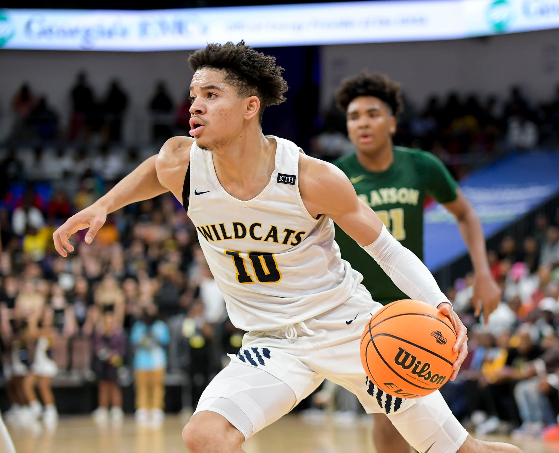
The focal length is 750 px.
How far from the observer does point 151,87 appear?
21.9 m

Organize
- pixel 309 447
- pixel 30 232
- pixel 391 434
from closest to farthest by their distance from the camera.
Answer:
pixel 391 434, pixel 309 447, pixel 30 232

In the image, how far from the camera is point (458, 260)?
14.4m

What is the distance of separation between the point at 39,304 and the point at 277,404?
33.7 ft

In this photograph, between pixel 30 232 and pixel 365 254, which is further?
pixel 30 232

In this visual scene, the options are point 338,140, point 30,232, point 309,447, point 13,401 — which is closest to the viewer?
point 309,447

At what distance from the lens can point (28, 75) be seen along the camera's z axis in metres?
21.2

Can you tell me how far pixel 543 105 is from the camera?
1931cm

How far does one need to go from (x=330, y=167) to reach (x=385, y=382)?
1053mm

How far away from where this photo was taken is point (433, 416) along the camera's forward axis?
3.76 metres

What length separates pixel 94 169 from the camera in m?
18.9

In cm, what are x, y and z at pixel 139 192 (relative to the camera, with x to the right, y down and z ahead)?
(-74, -18, 396)

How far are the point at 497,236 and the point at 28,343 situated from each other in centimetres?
943

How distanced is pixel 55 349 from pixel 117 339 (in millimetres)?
1086

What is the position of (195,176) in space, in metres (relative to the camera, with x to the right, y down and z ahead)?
(-0.42, -0.25, 3.78)

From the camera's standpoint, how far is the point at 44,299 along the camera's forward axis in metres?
13.1

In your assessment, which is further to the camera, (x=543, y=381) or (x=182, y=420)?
(x=182, y=420)

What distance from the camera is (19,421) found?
12273 mm

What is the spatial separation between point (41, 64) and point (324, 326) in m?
19.6

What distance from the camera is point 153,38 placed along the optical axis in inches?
726

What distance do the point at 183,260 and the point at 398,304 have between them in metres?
12.0

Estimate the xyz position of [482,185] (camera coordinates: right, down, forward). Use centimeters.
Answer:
(474, -95, 1753)

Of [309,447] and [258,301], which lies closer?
[258,301]
